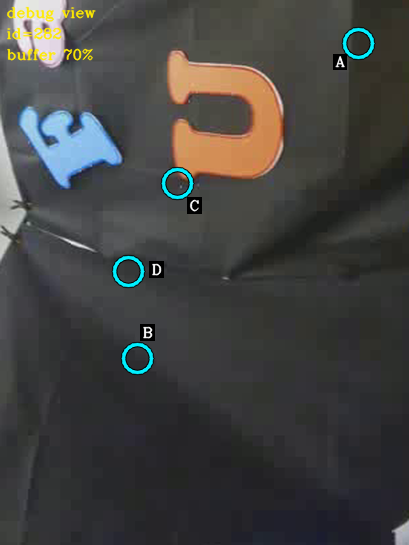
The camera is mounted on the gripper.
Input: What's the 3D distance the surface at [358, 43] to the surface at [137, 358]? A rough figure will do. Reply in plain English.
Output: They're about 89 cm apart.
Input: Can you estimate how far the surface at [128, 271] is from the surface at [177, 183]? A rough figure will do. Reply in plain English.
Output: Just about 33 cm.
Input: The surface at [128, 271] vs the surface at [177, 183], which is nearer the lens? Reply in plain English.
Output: The nearer one is the surface at [177, 183].
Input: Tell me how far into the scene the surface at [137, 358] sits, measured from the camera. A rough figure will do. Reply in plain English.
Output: Roughly 103 cm.
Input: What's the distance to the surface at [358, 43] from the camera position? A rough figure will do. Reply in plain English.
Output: The depth is 64 cm.
